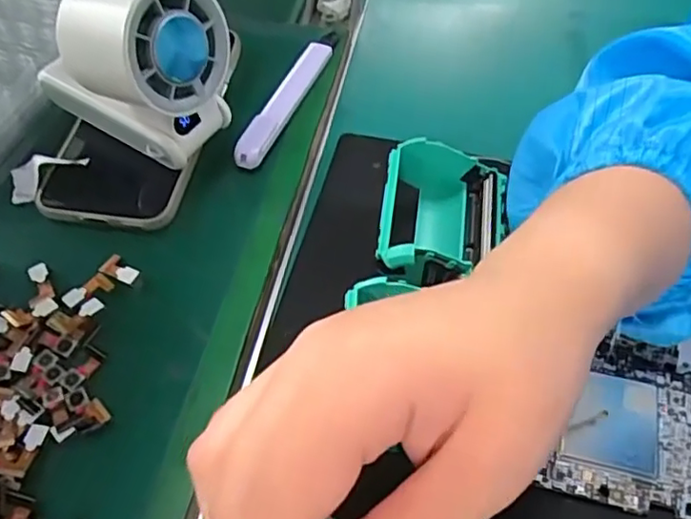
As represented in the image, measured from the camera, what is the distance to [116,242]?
315 mm

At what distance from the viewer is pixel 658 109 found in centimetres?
23.9

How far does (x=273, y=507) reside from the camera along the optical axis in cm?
13.1

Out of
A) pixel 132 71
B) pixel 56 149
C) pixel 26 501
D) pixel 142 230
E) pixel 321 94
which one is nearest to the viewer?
pixel 26 501

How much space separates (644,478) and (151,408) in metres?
0.213

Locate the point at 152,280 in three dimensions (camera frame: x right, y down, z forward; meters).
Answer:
(-0.096, 0.011, 0.302)

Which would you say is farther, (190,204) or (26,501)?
(190,204)

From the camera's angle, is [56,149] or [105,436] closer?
[105,436]

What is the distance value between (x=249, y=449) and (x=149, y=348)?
15.6 cm

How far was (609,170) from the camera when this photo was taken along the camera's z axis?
0.234 metres

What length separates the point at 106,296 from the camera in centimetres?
29.6

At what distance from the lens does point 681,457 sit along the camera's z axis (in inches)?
10.16

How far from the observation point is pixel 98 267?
308 mm

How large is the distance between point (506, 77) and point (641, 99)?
651 millimetres

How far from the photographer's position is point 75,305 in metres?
0.293

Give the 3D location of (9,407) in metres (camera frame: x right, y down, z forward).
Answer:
(-0.146, 0.064, 0.263)

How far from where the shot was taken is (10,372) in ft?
0.897

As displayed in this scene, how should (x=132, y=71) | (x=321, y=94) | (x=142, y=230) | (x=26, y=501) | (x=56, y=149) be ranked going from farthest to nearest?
(x=321, y=94) → (x=56, y=149) → (x=142, y=230) → (x=132, y=71) → (x=26, y=501)

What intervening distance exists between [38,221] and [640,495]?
320mm

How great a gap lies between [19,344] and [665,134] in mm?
292

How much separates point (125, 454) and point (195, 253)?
4.07 inches

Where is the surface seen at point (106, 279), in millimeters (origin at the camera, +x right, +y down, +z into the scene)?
(-119, 10, 301)

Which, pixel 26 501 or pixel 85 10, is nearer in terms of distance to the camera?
pixel 26 501
